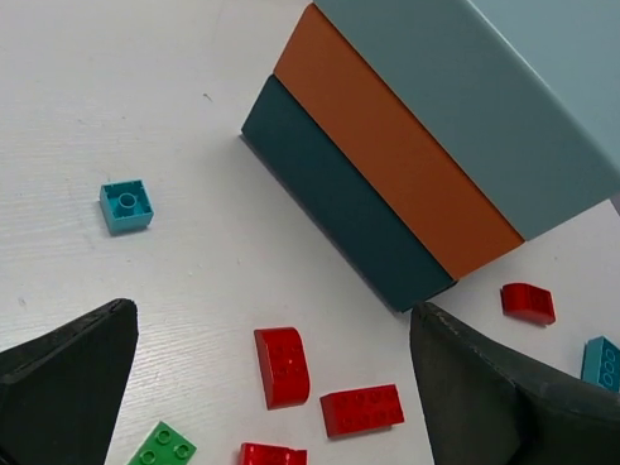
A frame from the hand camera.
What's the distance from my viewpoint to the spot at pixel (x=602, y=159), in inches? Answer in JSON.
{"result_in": 11.2}
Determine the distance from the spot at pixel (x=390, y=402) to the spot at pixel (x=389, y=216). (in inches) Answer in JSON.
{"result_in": 6.0}
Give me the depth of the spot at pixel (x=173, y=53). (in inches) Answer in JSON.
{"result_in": 19.6}
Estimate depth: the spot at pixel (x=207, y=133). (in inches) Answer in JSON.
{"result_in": 18.5}
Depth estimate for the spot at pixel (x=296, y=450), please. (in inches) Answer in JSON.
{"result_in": 13.9}
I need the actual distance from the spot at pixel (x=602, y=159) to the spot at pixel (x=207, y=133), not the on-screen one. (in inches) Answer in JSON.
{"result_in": 12.8}
